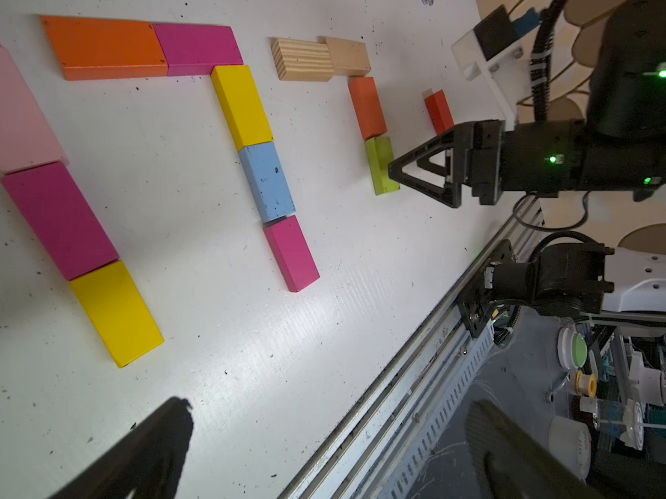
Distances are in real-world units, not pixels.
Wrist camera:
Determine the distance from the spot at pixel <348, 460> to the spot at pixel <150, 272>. about 0.247 m
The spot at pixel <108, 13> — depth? about 0.197 m
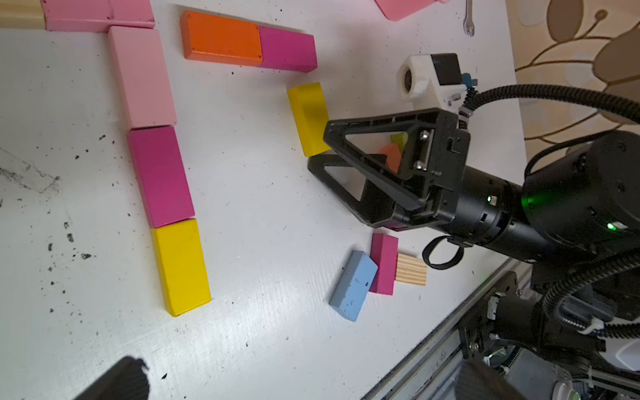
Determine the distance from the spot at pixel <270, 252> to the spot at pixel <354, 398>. about 0.178 m
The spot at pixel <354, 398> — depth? about 0.338 m
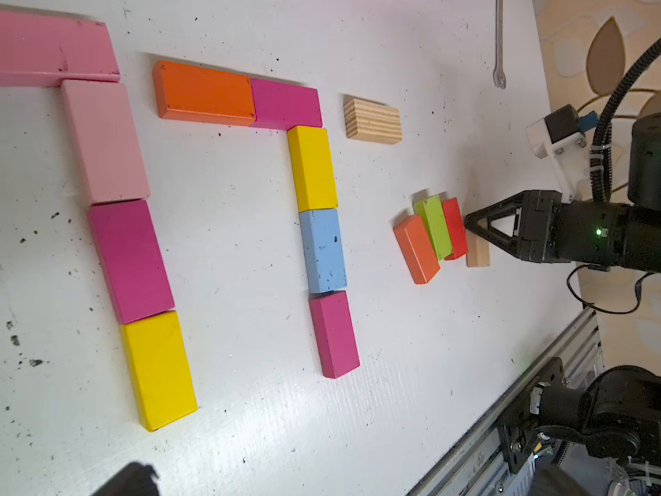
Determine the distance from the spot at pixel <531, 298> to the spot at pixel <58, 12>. about 0.578 m
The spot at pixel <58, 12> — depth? about 0.221 m
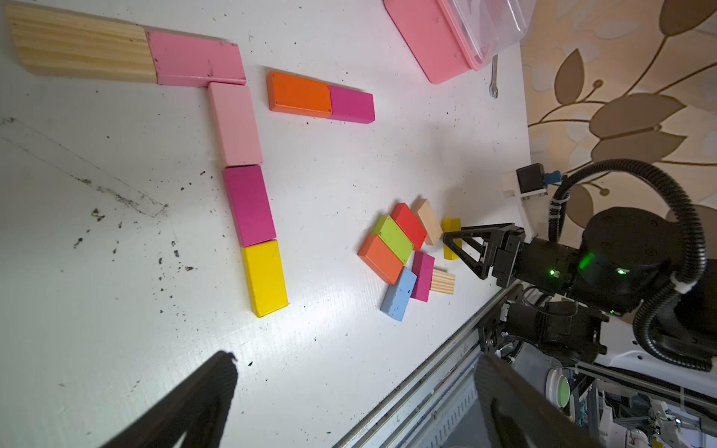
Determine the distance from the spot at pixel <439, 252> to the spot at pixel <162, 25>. about 0.386 m
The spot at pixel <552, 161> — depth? about 0.649 m
